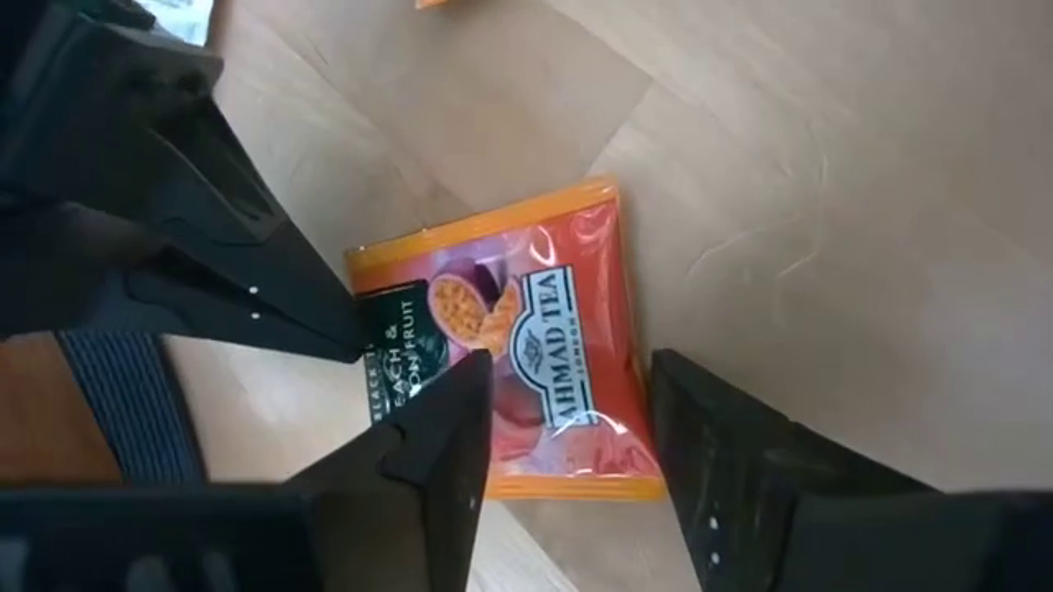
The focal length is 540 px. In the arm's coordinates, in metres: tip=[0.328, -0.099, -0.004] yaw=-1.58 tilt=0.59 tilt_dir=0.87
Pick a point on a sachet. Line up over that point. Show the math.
Sachet: pixel (512, 354)
Where the gripper would land: (579, 381)
Error right in the image ~ -0.015 m
Error up in the image ~ 0.005 m
Image right, in the arm's axes = (cos(yaw), sin(yaw)) = (cos(-1.58), sin(-1.58)) = (-0.009, -1.000)
Image up, in the arm's axes = (-sin(yaw), cos(yaw)) = (1.000, -0.009)
Move = error right * image right + error up * image up = -0.015 * (-0.009, -1.000) + 0.005 * (1.000, -0.009) = (0.005, 0.015) m
Goal = tip + move = (0.328, -0.099) + (0.005, 0.015) = (0.333, -0.084) m
Distance to move = sqrt(0.005**2 + 0.015**2) = 0.016 m
Lined up before moving (within 0.02 m)? 0.016 < 0.02, so yes
